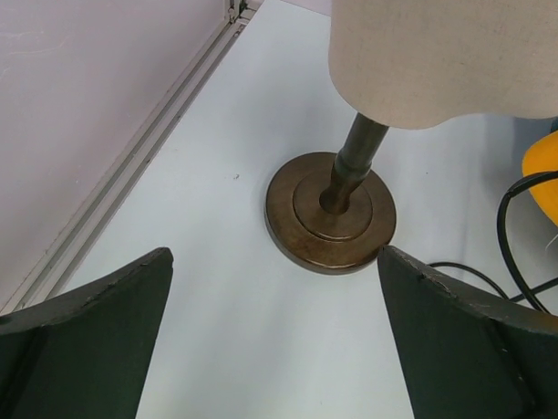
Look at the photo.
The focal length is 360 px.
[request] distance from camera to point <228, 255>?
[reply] 393 millimeters
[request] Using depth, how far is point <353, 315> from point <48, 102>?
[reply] 373 millimeters
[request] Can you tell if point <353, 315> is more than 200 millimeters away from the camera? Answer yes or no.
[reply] Yes
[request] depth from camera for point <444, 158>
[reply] 492 millimeters
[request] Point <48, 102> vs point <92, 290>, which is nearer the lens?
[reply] Point <92, 290>
